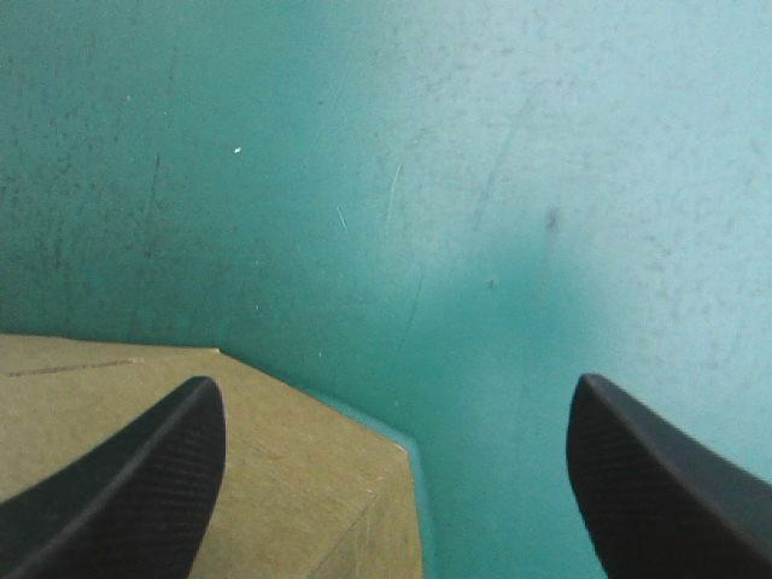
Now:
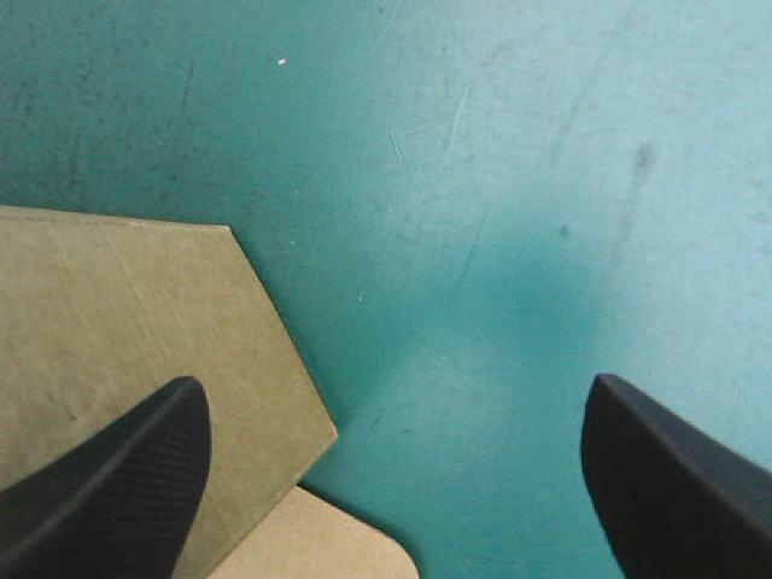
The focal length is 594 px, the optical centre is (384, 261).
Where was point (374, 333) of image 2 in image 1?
[334, 385]
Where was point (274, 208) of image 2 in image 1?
[239, 278]
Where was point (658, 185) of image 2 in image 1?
[566, 242]
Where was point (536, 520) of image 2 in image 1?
[487, 544]
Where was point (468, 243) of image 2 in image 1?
[410, 300]
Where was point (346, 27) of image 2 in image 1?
[292, 117]
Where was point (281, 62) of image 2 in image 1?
[237, 150]
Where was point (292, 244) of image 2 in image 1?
[257, 309]
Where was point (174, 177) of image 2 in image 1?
[148, 256]
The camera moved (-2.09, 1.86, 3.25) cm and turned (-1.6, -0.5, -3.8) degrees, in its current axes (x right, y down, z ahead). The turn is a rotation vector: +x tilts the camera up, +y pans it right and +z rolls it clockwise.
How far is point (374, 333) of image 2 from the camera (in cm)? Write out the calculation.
Match in image 1: (334, 385)
Lens distortion: small
Without the rotation = (334, 385) rotated by (1.6, 0.5, 3.8) degrees = (332, 364)
Parallax in x = 332 − 374 = -42 px
Pixels from centre = 332 − 384 = -52 px
Depth = (focal length × move right − pixels from centre × move ahead) / parallax = (594 × (-2.09) − (-52) × 3.25) / (-42) = (-1241.46 − (-169)) / (-42) = -1072.46 / (-42) = 25.5 cm
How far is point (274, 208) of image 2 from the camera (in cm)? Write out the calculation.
Match in image 1: (239, 278)
Lens distortion: small
Without the rotation = (239, 278) rotated by (1.6, 0.5, 3.8) degrees = (244, 252)
Parallax in y = 252 − 208 = 44 px
Pixels from centre = 252 − 261 = -9 px
Depth = (focal length × move down − pixels from centre × move ahead) / parallax = (594 × 1.86 − (-9) × 3.25) / 44 = (1104.84 − (-29.25)) / 44 = 1134.09 / 44 = 25.8 cm
